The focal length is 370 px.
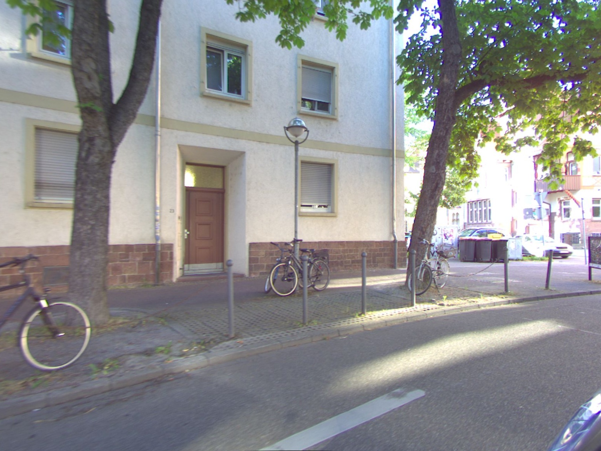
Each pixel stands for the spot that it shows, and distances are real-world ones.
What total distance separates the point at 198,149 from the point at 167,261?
296 centimetres

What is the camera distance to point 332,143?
1189cm

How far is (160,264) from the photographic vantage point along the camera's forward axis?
8997 millimetres

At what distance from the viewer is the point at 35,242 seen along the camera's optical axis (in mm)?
7645

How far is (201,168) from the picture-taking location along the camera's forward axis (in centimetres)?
1057

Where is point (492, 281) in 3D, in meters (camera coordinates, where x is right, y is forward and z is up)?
(5.09, 10.00, -1.43)

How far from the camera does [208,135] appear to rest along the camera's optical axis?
391 inches

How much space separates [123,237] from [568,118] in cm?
1258

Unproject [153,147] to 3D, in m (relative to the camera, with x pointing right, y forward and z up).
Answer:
(-3.63, 9.11, 1.85)

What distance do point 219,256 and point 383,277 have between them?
474 cm

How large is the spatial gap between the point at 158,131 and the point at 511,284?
9655 millimetres

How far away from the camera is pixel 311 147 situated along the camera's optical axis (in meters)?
11.6

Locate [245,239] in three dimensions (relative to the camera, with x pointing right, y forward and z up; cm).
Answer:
(-153, 1047, -37)

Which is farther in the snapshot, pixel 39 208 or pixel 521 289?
pixel 521 289

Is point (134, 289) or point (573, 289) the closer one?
point (134, 289)

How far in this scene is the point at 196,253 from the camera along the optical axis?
10.5m

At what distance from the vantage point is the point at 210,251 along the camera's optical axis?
10668 mm

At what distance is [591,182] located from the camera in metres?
34.0

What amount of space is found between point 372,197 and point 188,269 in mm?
6357

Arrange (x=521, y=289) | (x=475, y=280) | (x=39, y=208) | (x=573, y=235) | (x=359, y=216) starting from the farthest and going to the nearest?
(x=573, y=235), (x=359, y=216), (x=475, y=280), (x=521, y=289), (x=39, y=208)

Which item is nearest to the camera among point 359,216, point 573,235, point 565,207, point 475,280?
point 475,280

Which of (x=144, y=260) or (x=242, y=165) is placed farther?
(x=242, y=165)

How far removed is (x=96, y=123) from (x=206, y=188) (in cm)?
556
